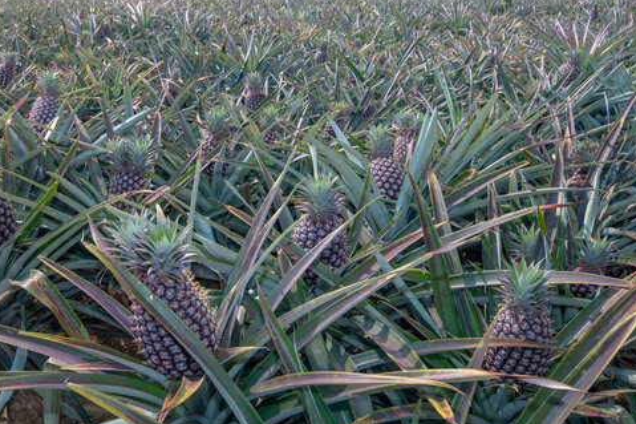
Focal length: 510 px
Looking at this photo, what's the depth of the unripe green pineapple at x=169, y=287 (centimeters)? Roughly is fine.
about 79cm
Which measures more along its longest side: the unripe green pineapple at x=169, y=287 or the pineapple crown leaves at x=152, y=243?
the unripe green pineapple
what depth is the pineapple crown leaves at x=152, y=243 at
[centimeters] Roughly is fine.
about 76cm
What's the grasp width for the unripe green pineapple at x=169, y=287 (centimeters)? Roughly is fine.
about 11cm
